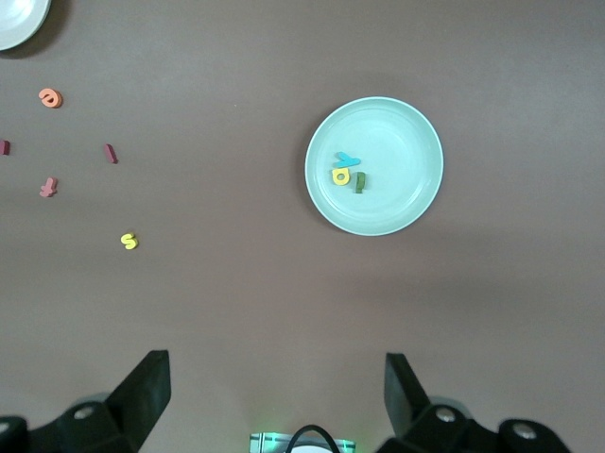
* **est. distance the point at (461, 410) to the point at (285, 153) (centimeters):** 55.5
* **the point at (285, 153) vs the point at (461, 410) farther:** point at (461, 410)
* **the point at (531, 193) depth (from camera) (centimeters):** 55.7
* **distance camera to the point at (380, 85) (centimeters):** 52.0
